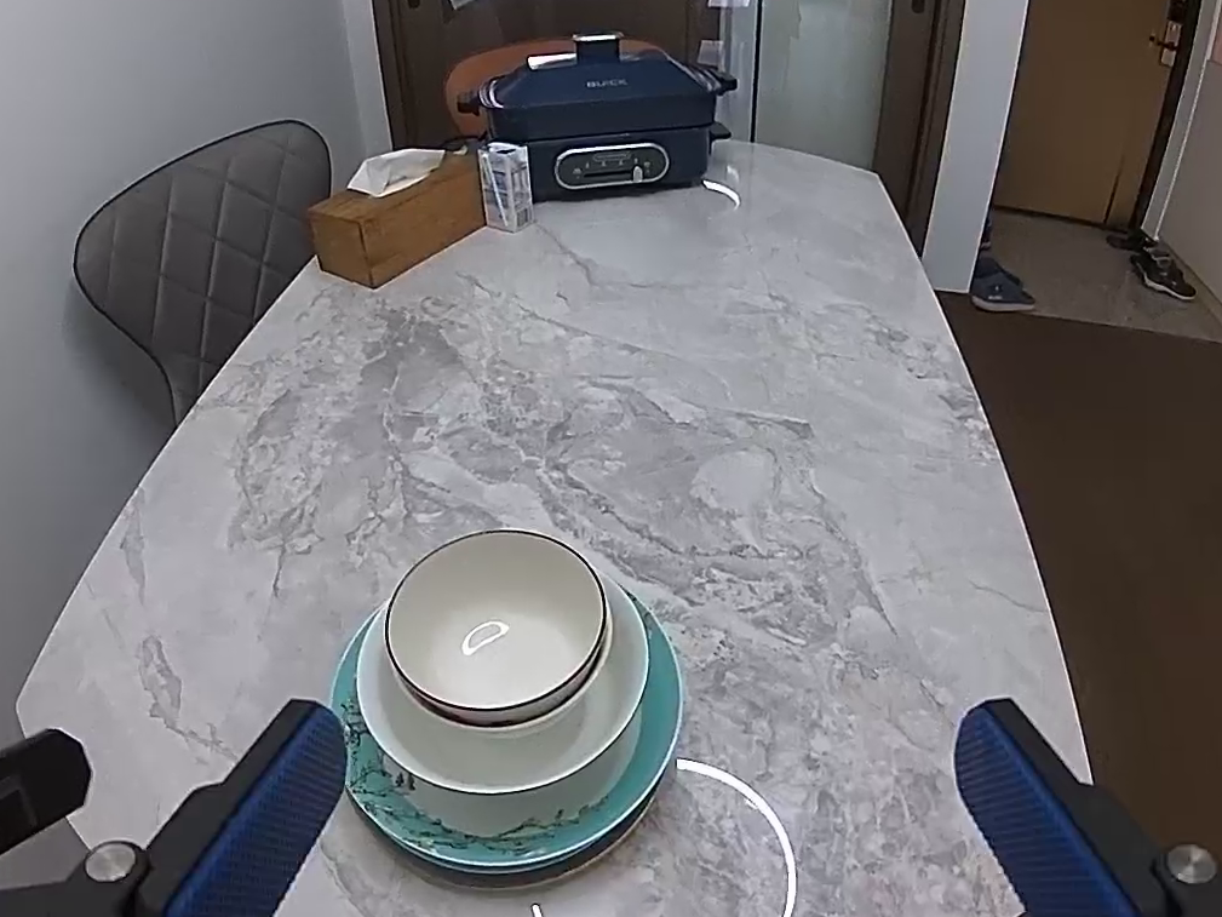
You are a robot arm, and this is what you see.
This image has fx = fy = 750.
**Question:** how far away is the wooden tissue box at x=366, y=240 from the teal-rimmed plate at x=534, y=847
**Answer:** 716 millimeters

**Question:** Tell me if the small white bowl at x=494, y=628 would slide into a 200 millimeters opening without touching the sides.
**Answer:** yes

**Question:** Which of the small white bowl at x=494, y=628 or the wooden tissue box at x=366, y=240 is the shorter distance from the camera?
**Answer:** the small white bowl

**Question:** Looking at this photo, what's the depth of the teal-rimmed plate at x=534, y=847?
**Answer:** 367 millimeters

